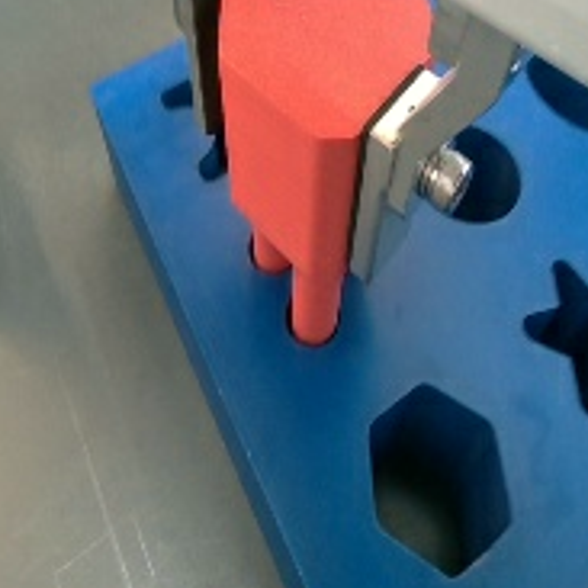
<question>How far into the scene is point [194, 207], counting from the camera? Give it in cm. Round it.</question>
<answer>19 cm.</answer>
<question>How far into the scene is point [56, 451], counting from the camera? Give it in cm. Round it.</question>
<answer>20 cm.</answer>
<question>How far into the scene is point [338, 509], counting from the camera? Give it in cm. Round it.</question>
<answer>15 cm.</answer>
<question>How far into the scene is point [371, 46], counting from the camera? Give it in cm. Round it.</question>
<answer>12 cm.</answer>
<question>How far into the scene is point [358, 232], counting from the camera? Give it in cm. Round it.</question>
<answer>13 cm.</answer>
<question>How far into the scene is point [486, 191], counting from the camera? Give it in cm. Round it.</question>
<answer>23 cm.</answer>
